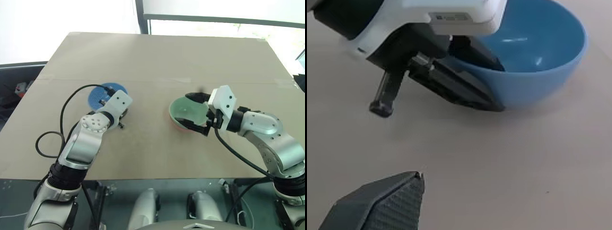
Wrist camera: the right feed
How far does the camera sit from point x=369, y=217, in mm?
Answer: 76 mm
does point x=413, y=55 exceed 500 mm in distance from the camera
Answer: No
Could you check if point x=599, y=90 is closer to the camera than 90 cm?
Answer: Yes
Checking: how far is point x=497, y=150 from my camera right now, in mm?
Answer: 330 mm
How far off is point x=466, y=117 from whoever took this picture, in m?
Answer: 0.353 m
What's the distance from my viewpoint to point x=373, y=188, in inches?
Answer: 3.6 in
